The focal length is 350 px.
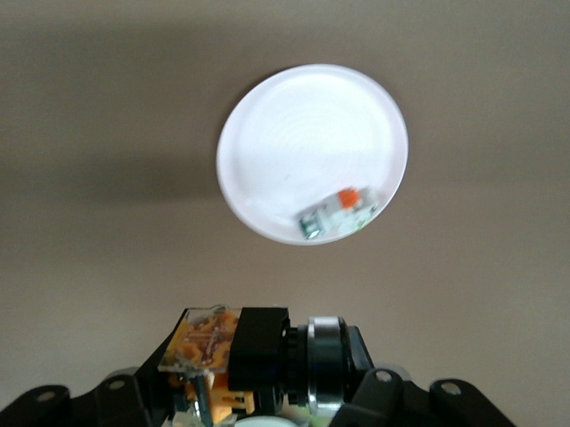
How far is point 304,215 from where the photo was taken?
0.376m

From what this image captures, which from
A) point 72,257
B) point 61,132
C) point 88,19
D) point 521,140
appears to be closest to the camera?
point 88,19

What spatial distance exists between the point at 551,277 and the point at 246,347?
1.662 ft

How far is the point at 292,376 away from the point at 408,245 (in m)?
0.333

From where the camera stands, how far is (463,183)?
1.238ft

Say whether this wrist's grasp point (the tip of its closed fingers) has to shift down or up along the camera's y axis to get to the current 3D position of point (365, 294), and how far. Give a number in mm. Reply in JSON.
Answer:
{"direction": "down", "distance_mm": 44}

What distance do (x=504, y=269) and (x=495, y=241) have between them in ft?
0.174

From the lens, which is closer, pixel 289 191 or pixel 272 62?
pixel 272 62

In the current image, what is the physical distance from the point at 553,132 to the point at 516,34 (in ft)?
0.380

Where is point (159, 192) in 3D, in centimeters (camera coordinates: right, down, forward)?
(-13.2, -2.3, 35.8)

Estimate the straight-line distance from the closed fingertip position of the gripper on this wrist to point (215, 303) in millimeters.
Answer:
296

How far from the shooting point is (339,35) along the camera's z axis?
0.963 feet

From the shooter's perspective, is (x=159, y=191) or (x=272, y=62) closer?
(x=272, y=62)

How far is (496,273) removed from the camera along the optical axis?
1.479 ft

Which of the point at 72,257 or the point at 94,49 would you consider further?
the point at 72,257

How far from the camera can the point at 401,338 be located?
0.504 m

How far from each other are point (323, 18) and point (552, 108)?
0.810ft

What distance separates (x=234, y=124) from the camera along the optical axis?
31.7cm

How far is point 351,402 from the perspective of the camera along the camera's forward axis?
0.092m

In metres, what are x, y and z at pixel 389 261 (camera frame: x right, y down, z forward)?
(0.127, 0.059, 0.428)

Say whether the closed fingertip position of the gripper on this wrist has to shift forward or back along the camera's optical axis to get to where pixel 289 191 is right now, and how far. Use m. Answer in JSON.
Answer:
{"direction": "forward", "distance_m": 0.200}

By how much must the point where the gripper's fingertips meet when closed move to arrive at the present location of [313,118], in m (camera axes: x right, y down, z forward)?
(0.036, -0.151, 0.162)

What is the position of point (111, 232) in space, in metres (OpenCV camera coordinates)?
(-0.193, 0.020, 0.378)

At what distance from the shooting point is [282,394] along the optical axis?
0.390ft

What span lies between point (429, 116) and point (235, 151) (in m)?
0.193

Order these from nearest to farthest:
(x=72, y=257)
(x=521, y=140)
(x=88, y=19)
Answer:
(x=88, y=19) < (x=521, y=140) < (x=72, y=257)

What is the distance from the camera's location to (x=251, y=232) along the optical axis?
15.40 inches
